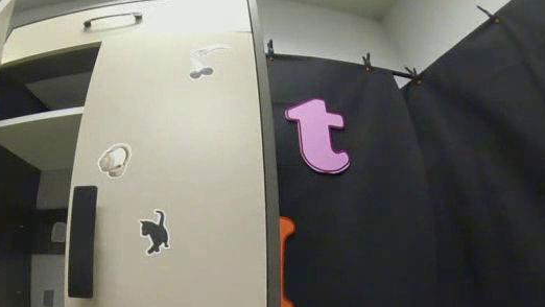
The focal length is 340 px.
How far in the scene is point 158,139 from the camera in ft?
1.41

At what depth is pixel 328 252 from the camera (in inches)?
32.82

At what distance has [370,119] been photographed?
41.73 inches

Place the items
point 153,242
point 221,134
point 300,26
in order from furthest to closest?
point 300,26, point 221,134, point 153,242

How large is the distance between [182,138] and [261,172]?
116 mm

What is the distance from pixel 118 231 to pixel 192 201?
10.1cm

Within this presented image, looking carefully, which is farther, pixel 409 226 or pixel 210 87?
pixel 409 226

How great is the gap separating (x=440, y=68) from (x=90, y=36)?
1.02 metres

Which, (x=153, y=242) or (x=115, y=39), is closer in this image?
(x=153, y=242)

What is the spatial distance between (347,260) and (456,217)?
14.00 inches

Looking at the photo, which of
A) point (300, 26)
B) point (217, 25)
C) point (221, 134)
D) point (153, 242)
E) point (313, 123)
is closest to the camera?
point (153, 242)

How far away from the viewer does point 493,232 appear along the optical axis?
70.8 centimetres

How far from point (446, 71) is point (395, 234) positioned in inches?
25.20

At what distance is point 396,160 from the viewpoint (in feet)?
3.22

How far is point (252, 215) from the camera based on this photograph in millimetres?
398

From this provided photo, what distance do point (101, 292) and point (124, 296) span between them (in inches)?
1.17

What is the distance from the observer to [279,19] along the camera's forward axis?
1802mm

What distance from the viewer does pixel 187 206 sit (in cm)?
38.9

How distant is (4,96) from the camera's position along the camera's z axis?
20.29 inches

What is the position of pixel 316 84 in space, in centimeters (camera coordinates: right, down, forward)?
(15.2, -26.9, 109.8)

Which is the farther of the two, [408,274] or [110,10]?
[408,274]

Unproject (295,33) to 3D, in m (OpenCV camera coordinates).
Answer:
(0.156, -0.763, 1.751)

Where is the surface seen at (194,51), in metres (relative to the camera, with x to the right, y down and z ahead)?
(-0.115, -0.196, 0.519)
